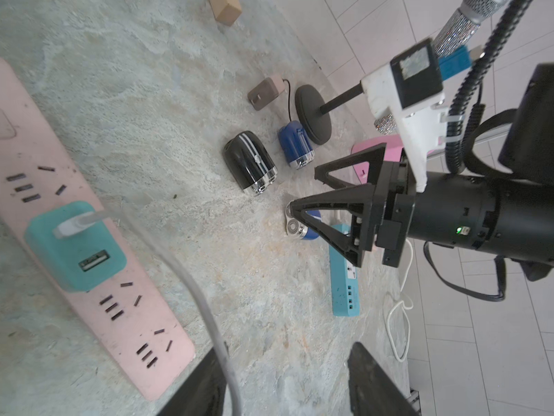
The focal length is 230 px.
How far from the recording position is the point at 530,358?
0.526 metres

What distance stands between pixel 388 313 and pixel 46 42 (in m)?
0.701

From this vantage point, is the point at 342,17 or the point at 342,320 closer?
the point at 342,320

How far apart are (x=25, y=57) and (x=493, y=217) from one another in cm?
34.1

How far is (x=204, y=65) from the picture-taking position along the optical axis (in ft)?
0.922

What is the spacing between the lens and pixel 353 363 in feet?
0.263

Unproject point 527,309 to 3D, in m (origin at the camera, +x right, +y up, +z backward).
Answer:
(0.649, -0.243, -0.556)

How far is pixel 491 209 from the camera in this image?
6.31 inches

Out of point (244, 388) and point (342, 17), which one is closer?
point (244, 388)

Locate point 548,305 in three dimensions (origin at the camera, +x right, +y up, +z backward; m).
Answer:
(0.679, -0.227, -0.535)

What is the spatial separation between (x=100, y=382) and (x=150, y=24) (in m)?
0.291

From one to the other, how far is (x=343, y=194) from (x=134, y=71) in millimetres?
213

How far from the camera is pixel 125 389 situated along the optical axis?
0.170m

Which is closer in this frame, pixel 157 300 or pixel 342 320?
pixel 157 300

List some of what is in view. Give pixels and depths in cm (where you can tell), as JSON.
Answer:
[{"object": "pale cable", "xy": [77, 223]}, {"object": "teal charger", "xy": [74, 244], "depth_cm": 12.3}, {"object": "blue shaver", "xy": [309, 235]}]

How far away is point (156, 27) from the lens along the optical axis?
24.6 cm

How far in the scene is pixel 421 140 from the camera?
0.160 m

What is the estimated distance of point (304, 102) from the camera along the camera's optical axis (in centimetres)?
43.1
